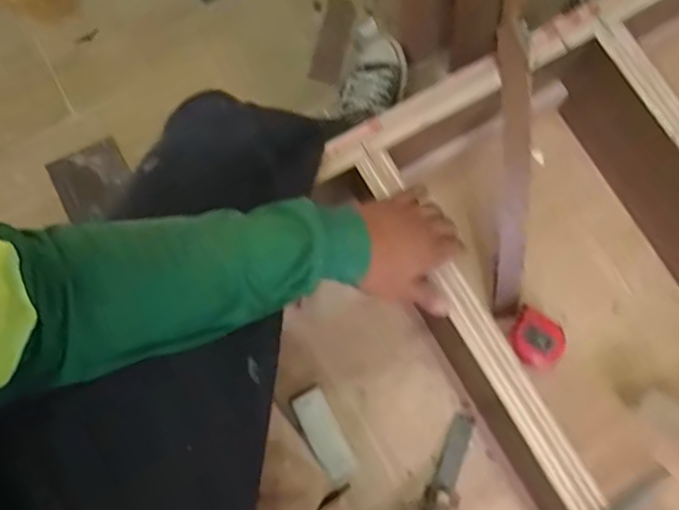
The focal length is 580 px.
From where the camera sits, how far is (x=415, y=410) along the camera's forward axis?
705mm

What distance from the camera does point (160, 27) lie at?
1.063 metres

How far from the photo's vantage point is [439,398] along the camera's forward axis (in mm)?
706

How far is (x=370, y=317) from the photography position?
74.4 centimetres

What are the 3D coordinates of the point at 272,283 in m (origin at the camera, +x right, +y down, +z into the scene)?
(-0.052, 0.022, 0.449)

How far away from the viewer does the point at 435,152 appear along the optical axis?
715 millimetres

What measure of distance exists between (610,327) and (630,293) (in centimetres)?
4.8

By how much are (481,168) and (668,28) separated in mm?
294

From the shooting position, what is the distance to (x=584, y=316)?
71.1 cm

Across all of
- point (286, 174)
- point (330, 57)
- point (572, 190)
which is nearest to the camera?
point (286, 174)

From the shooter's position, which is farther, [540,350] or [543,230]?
[543,230]

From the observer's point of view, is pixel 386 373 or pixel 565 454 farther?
pixel 386 373

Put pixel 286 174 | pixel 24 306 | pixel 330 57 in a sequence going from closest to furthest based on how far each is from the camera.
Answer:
pixel 24 306 → pixel 286 174 → pixel 330 57

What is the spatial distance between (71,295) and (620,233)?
0.625m

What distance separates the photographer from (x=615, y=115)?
77.3 centimetres

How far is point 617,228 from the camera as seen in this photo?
0.719m

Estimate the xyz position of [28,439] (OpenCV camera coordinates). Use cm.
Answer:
(-21.7, 12.9, 39.7)

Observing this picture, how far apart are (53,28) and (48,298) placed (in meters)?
0.886

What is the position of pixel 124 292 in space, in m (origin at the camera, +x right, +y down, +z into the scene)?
(-0.144, 0.025, 0.385)

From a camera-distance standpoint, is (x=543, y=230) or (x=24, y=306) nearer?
(x=24, y=306)

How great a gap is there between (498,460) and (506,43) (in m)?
0.470

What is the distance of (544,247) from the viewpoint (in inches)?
29.31

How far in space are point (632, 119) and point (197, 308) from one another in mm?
634
